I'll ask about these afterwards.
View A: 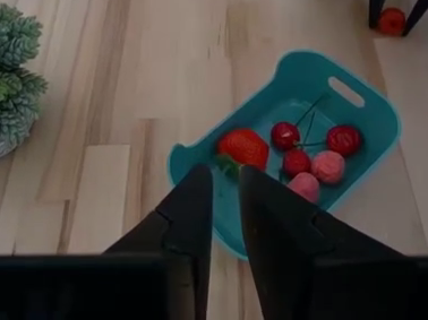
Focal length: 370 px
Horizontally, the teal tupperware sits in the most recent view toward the right.
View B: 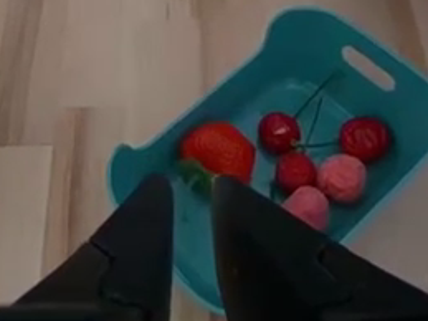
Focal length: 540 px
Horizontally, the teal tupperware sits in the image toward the right.
